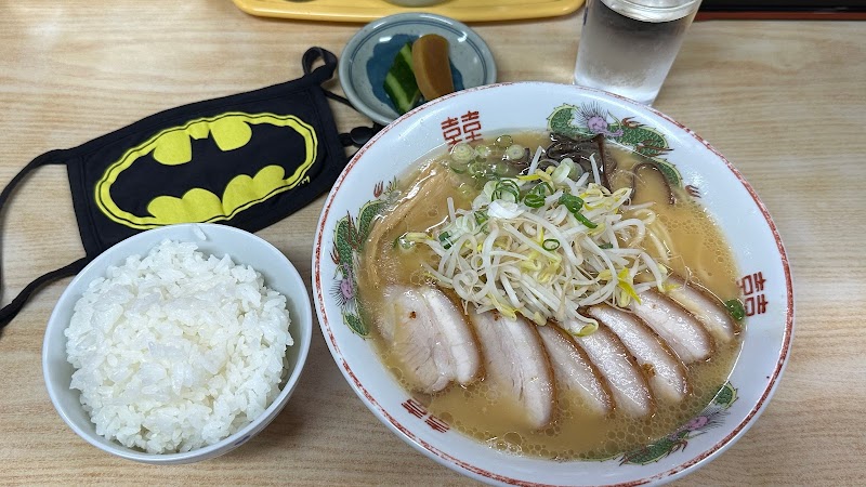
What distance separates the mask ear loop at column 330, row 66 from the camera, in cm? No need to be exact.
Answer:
44
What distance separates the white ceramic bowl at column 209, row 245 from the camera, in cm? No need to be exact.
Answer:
35
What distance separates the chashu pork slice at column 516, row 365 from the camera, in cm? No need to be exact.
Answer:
32
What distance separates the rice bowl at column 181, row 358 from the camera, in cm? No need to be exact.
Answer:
31
